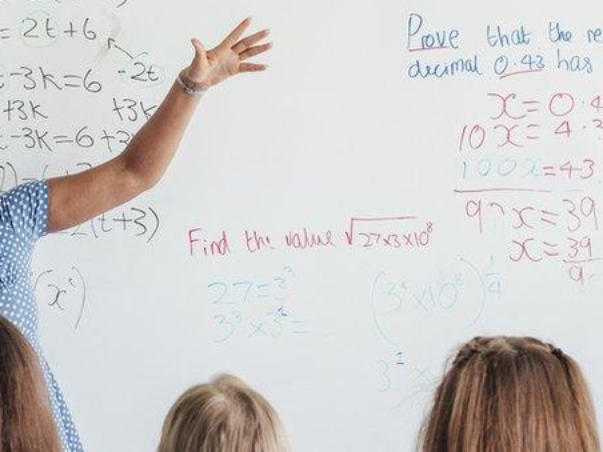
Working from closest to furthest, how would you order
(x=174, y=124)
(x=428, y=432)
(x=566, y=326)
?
(x=428, y=432) → (x=174, y=124) → (x=566, y=326)

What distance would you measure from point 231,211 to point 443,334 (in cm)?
54

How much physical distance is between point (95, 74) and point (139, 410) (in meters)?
0.73

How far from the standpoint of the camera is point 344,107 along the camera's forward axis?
2.53m

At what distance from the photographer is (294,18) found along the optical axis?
8.27 feet

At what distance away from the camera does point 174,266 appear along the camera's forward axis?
2.46m

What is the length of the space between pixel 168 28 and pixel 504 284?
0.92m

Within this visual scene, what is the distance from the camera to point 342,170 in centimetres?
253

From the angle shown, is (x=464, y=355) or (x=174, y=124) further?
(x=174, y=124)

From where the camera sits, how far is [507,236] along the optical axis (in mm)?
2593

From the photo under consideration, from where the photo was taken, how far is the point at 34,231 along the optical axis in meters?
2.24

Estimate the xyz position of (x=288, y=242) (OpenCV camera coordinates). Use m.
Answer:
(-0.03, 0.03, 2.50)

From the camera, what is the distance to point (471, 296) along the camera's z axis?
257 cm

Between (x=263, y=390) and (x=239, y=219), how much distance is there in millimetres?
371

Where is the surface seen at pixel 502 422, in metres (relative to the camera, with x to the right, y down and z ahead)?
(0.27, 0.27, 1.62)

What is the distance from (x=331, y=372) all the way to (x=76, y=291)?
1.89ft

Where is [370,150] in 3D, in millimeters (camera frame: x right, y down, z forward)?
(147, -164, 2540)

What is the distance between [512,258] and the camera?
2.60 metres

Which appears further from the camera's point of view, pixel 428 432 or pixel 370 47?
pixel 370 47

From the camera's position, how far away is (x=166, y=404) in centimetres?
246

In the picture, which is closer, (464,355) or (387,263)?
(464,355)

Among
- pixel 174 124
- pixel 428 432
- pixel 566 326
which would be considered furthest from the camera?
pixel 566 326

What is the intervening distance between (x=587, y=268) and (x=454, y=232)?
31cm
